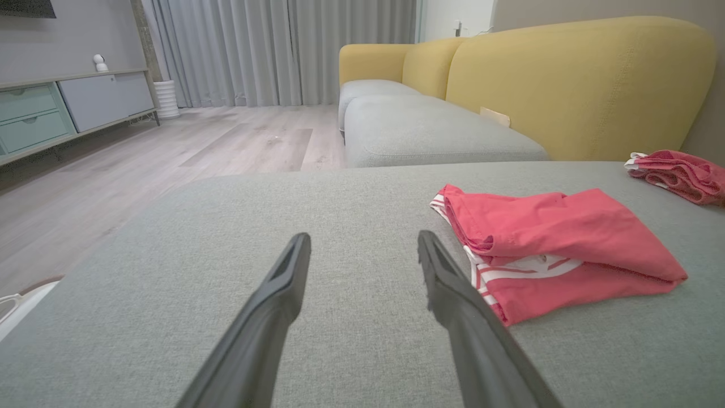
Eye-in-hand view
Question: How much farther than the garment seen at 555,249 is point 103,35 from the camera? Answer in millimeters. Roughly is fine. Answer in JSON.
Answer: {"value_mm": 2079}

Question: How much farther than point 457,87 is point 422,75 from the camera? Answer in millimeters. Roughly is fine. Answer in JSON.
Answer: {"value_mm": 518}

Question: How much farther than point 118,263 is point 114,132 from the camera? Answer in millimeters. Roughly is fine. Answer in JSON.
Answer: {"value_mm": 2084}

